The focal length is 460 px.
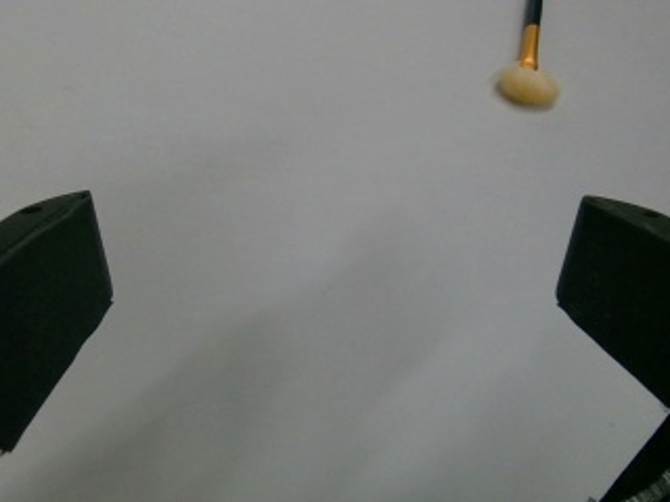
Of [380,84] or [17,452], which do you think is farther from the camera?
[380,84]

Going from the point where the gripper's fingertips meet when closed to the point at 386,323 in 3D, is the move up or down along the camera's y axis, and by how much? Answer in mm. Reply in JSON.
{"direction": "down", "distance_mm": 29}

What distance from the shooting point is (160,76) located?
0.19 meters

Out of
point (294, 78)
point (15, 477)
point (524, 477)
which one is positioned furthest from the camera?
point (294, 78)

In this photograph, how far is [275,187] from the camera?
0.17m

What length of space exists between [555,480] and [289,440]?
0.272 ft

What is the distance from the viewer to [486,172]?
0.20 m

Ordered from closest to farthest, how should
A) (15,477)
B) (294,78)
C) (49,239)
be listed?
1. (49,239)
2. (15,477)
3. (294,78)

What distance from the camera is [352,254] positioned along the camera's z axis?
166 millimetres

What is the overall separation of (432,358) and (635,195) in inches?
5.11

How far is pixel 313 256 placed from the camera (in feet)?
0.53

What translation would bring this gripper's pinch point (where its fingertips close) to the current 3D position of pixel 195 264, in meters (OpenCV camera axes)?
(-0.046, 0.009, 0.044)

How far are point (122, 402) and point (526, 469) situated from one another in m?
0.12

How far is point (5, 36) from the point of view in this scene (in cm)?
18.4

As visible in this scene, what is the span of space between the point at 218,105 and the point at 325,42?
0.07 m

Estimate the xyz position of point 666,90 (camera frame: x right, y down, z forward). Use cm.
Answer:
(17.5, -8.5, 25.0)

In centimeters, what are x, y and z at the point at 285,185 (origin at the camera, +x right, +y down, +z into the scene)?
(-1.9, -2.6, 17.5)

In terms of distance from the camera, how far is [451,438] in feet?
0.47

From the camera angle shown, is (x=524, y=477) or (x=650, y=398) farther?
(x=650, y=398)

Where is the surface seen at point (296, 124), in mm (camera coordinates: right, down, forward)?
(-17, -53, 191)

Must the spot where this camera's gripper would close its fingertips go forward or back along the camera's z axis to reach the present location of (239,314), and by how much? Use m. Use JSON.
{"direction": "forward", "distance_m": 0.039}

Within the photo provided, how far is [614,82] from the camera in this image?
0.805 feet

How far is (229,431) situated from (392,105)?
0.498ft

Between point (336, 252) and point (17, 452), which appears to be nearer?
point (17, 452)

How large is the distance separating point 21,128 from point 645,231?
195mm

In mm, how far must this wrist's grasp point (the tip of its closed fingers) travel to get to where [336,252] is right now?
58

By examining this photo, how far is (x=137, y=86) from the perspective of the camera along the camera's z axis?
18.4cm
